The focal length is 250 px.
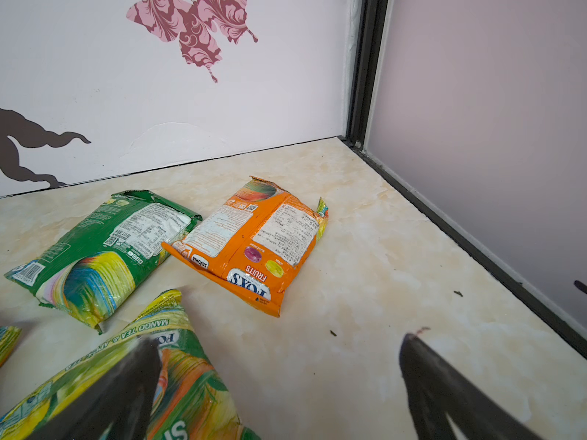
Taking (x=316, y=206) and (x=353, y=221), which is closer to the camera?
(x=353, y=221)

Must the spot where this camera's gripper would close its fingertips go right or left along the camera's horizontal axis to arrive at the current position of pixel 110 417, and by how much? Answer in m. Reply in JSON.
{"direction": "left", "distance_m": 0.047}

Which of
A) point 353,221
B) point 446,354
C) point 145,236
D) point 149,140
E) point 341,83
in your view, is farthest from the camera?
point 341,83

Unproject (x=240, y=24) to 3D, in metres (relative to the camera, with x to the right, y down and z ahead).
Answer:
(-0.088, -0.303, 0.395)

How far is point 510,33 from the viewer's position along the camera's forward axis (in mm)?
265

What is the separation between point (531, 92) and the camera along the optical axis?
10.24 inches

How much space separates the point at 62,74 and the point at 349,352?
0.522m

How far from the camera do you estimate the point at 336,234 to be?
0.989 ft

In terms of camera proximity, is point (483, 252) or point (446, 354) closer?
point (446, 354)

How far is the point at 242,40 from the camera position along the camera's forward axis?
16.07 inches

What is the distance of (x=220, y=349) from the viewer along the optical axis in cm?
20.1

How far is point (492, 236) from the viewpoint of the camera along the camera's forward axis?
1.049ft

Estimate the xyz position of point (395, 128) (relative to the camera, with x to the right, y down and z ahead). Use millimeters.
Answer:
(180, -153, 446)

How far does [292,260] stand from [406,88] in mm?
346

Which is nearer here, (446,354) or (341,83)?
(446,354)

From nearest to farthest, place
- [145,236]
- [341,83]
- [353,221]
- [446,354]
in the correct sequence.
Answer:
1. [446,354]
2. [145,236]
3. [353,221]
4. [341,83]

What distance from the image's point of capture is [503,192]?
30.1cm

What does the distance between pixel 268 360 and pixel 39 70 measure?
49.6 centimetres

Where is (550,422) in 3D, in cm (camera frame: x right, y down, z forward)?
(16.3, 12.0, 17.1)

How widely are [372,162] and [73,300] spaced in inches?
18.70

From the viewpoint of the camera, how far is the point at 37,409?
142 millimetres

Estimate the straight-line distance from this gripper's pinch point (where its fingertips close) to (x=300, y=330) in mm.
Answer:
124

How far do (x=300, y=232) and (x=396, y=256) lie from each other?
0.108 meters

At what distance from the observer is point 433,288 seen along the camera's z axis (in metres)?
0.244

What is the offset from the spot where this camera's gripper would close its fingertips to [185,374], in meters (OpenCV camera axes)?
(-0.065, 0.045, 0.061)

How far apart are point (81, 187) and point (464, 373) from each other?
53.5 centimetres

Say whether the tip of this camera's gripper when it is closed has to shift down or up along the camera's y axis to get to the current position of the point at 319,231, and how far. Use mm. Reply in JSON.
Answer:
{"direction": "up", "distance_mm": 37}
